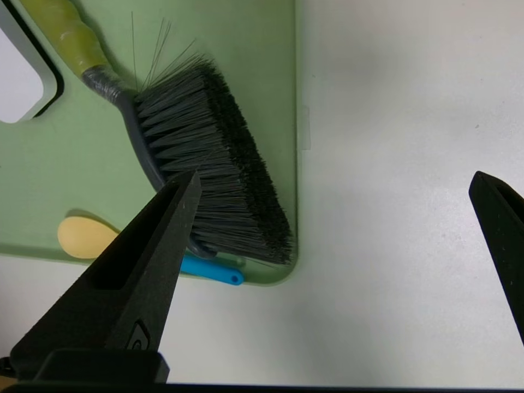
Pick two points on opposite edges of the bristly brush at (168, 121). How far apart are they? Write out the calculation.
Actual size: about 7.8 cm
Endpoints: (133, 146), (225, 83)
Apparent size = sqrt((225 - 133)^2 + (146 - 83)^2) = 112 px
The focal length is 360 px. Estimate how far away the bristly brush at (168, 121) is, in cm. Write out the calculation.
Depth = focal length * actual size / apparent size = 360 * 7.8 / 112 = 25.1 cm
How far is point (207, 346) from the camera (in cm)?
33.5
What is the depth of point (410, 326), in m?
0.286
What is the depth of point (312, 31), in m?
0.250
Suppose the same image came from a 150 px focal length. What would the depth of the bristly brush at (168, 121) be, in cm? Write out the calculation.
Depth = focal length * actual size / apparent size = 150 * 7.8 / 112 = 10.4 cm
